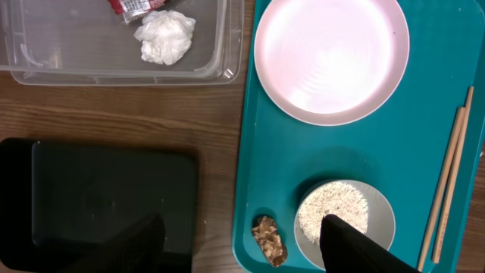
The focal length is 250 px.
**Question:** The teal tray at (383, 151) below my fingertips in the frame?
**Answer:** No.

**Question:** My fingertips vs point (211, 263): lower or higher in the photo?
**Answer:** Higher.

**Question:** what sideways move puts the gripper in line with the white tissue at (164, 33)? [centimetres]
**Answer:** 9.5 centimetres left.

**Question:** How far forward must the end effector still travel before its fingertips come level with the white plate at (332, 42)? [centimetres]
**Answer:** 26.8 centimetres.

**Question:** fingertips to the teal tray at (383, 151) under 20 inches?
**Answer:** Yes.

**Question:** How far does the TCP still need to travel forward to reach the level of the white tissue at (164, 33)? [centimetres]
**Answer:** 24.8 centimetres.

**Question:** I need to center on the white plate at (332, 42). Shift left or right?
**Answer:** Right.

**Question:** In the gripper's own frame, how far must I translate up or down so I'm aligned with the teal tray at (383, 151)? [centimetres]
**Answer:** 9.0 centimetres down.

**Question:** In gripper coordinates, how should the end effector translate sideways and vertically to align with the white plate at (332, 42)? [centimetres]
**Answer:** 11.5 centimetres right, 4.3 centimetres up.

